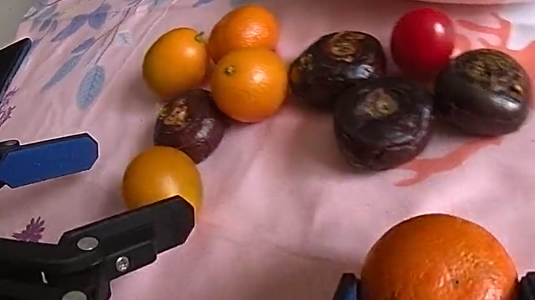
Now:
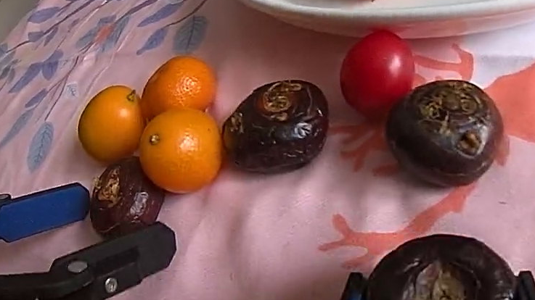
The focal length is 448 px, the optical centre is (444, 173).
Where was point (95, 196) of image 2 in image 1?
[159, 123]
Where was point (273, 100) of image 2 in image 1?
[338, 45]
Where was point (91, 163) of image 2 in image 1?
[150, 97]
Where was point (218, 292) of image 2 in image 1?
[279, 206]
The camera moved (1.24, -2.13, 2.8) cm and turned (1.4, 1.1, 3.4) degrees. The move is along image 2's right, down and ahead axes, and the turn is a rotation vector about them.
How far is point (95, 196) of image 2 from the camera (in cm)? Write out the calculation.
Match in image 1: (159, 123)
Lens distortion: too large to triangulate
Depth ~ 15.0 cm
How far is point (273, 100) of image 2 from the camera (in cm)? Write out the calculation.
Match in image 1: (338, 45)
Lens distortion: too large to triangulate
Depth ~ 16.6 cm
